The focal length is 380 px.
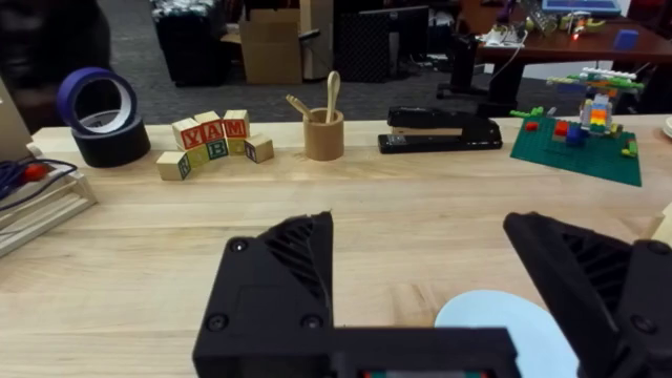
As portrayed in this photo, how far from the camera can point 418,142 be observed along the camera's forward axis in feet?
1.876

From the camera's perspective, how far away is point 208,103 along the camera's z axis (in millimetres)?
2904

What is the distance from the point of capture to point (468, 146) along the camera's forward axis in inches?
22.61

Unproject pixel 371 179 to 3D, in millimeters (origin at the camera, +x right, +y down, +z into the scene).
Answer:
(52, -19, 522)

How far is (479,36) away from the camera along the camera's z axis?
1.413 m

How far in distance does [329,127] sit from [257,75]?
9.217 feet

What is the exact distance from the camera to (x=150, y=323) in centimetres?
34.3

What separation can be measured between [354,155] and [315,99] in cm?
243.7

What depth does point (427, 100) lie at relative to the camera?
2862mm

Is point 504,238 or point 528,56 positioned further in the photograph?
point 528,56

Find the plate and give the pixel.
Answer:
(506, 322)

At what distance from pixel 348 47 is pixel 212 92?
3.742ft

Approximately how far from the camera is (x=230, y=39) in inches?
122.13

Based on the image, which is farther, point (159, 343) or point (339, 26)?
point (339, 26)

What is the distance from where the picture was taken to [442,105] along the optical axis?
277.8 cm

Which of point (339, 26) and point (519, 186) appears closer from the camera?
point (519, 186)

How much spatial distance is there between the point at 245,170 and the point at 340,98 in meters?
2.482

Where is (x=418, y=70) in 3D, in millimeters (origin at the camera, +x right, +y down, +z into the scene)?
(749, -1069, 3354)
